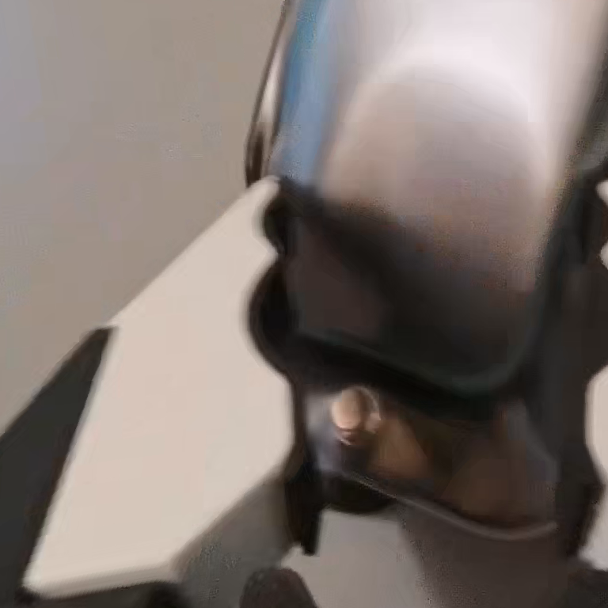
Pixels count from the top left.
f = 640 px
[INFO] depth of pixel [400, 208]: 6 in
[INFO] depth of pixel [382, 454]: 6 in
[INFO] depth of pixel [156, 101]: 9 in
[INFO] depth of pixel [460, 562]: 6 in
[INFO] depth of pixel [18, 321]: 10 in
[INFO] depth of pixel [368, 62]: 6 in
